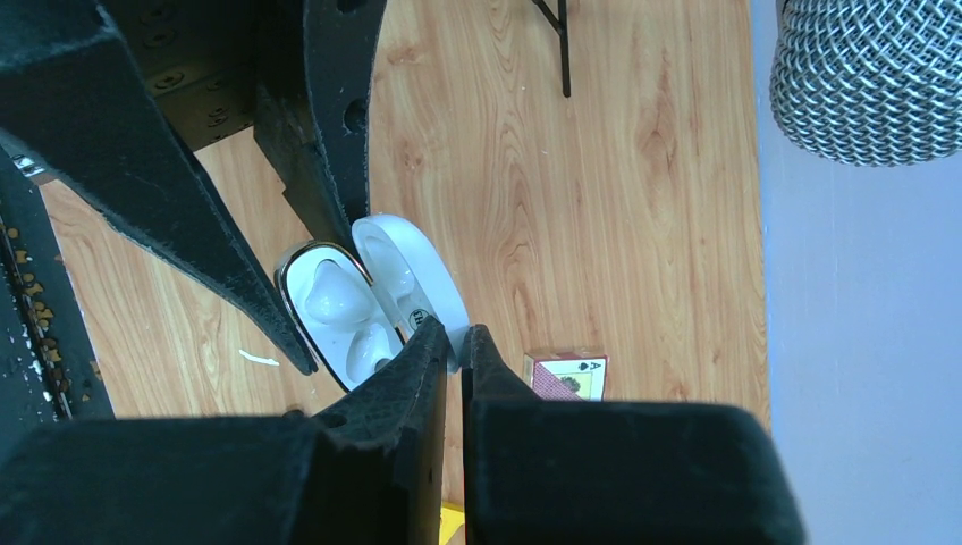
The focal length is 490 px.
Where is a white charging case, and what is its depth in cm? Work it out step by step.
Pixel: (359, 305)
Edge pixels: (308, 340), (449, 275)
Span in the image = sqrt((449 - 308)^2 + (340 - 275)^2) = 155 px
Real span ≈ 4.3 cm
Distance = focal length * real span / span in the image = 490 * 4.3 / 155 = 13.6 cm
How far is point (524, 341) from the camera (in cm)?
50.5
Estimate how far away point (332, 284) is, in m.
0.14
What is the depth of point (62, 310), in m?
0.36
